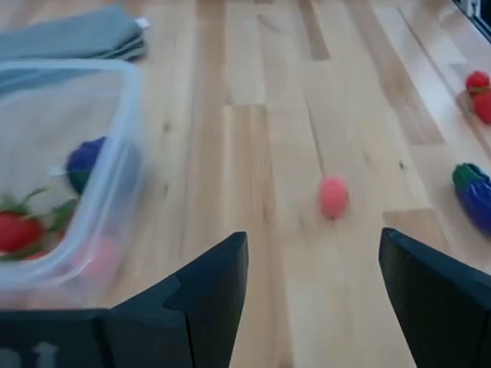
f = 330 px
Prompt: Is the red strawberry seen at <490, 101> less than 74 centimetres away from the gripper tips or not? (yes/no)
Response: Yes.

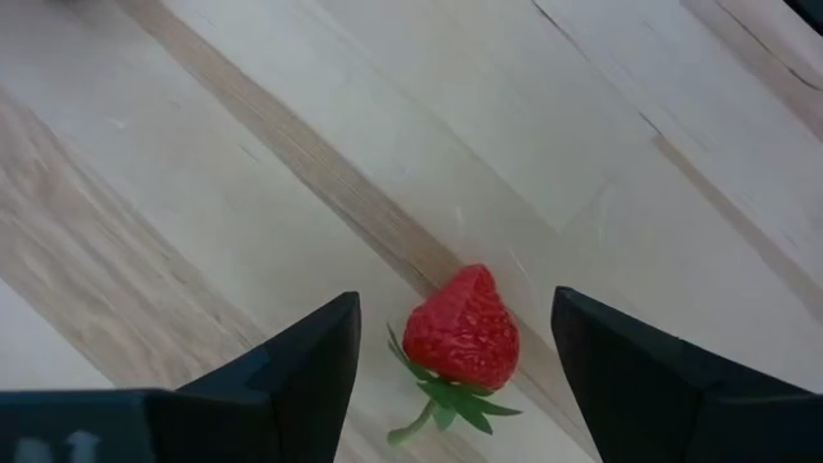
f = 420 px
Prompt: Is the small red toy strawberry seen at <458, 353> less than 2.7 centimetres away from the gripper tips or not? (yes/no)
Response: Yes.

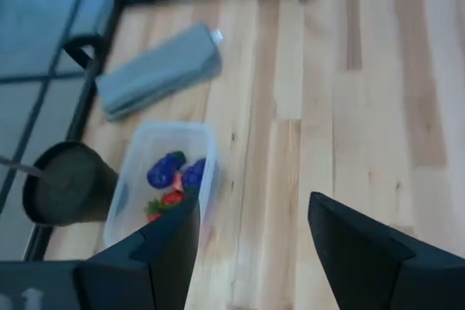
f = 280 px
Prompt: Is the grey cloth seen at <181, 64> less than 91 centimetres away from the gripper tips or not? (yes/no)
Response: Yes.

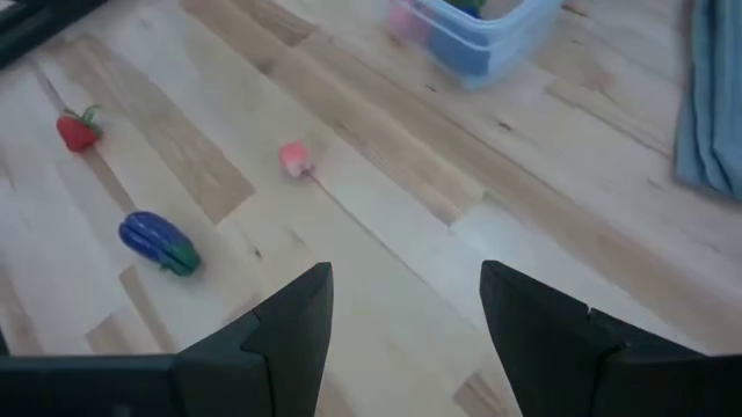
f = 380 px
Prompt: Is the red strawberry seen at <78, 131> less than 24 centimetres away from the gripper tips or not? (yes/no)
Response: No.

